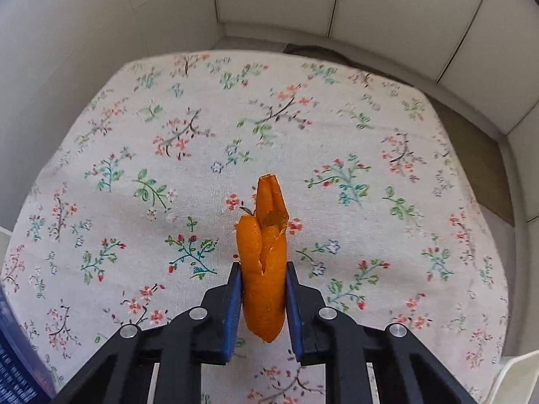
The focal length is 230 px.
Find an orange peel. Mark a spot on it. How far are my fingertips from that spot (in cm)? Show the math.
Where the fingertips would meet: pixel (264, 277), depth: about 12.9 cm
Orange peel: pixel (260, 232), depth: about 11.1 cm
Forward = object depth - fingertip depth = 11.1 - 12.9 = -1.8 cm
Right of the fingertips: about -0.2 cm
Down from the fingertips: about -2.8 cm
Straight-line distance = sqrt(forward^2 + right^2 + down^2) = sqrt((-1.8)^2 + (-0.2)^2 + (-2.8)^2) = 3.3 cm
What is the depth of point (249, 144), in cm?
17.6
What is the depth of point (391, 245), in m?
0.155
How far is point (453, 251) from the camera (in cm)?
15.3
